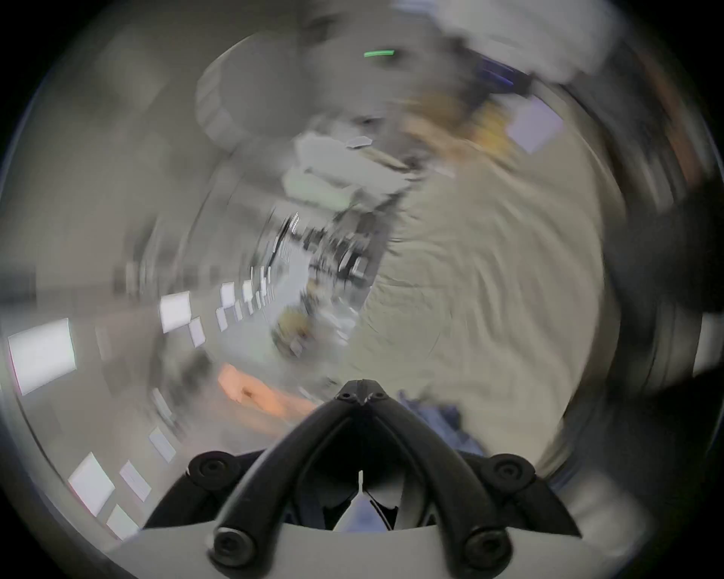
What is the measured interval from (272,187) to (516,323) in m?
6.784

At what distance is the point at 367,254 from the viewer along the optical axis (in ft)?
12.318

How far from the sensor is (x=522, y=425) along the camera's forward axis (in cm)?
22.7

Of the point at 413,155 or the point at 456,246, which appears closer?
the point at 456,246

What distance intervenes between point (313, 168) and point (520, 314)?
4415 millimetres

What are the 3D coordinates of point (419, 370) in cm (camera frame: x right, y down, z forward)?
(15.3, 21.5, 53.5)

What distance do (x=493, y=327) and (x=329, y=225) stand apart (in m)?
4.432

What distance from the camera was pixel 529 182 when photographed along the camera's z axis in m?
0.367

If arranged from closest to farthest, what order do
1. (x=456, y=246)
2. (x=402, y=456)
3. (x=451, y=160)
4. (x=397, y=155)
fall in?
(x=402, y=456) < (x=456, y=246) < (x=451, y=160) < (x=397, y=155)

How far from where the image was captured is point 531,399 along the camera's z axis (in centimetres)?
23.8

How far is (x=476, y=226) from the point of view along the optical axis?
21.12 inches

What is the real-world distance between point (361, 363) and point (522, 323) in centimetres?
68.6

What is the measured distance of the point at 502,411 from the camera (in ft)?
0.905

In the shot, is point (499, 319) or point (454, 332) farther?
point (454, 332)

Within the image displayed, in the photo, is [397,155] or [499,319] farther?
[397,155]

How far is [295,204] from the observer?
19.052ft

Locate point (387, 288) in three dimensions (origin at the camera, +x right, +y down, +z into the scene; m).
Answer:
(0.119, -0.009, 0.981)

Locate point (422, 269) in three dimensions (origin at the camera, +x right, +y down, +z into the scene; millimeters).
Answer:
(219, -75, 748)

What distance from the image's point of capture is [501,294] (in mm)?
392

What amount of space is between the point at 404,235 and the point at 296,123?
1115mm

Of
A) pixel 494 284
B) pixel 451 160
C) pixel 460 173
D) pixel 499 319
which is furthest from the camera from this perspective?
pixel 451 160

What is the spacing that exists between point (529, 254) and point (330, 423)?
46.5 cm

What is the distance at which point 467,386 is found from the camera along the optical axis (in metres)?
0.375
